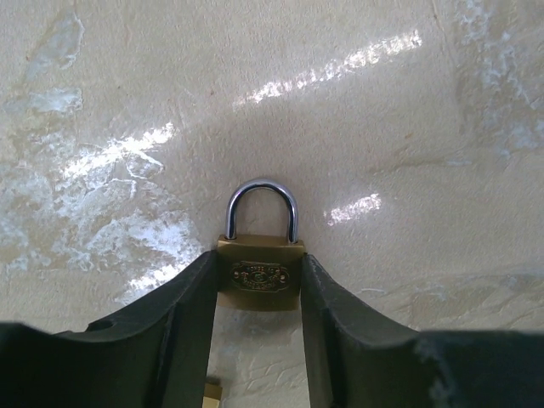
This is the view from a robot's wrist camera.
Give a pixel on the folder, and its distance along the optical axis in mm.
Folder not found.
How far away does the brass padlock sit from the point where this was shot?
143 mm.
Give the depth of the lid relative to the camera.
No lid in view.
